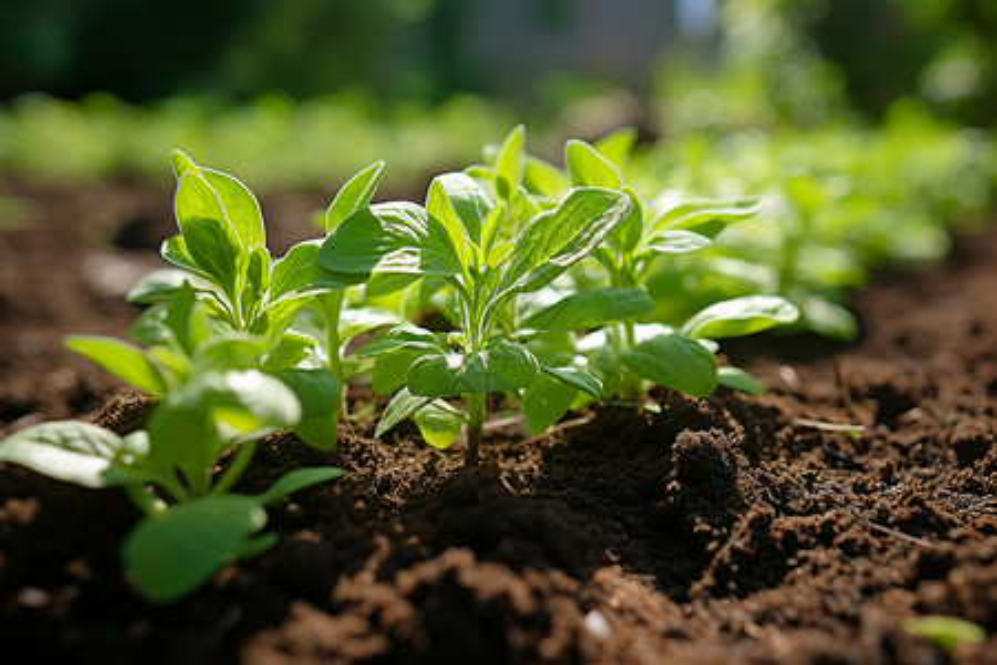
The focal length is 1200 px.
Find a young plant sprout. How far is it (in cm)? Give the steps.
Location: (477, 289)
Opposite edges: (379, 433), (517, 180)
Size in the image = sqrt((517 - 379)**2 + (433 - 180)**2) = 288 px
Physical size ~ 10.1 cm
Depth = focal length * physical size / size in the image = 1200 * 10.1 / 288 = 42.1 cm
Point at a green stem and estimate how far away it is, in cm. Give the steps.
Location: (335, 340)
Opposite edges: (331, 293), (342, 417)
Size in the image = sqrt((342 - 331)**2 + (417 - 293)**2) = 124 px
Physical size ~ 4.6 cm
Depth = focal length * physical size / size in the image = 1200 * 4.6 / 124 = 44.5 cm
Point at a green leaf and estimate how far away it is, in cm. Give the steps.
Location: (189, 544)
Opposite edges: (131, 577), (260, 506)
Size in the image = sqrt((260 - 131)**2 + (577 - 506)**2) = 147 px
Physical size ~ 4.2 cm
Depth = focal length * physical size / size in the image = 1200 * 4.2 / 147 = 34.3 cm
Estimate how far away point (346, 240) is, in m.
0.40
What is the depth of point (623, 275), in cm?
49.1
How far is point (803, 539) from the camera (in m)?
0.42
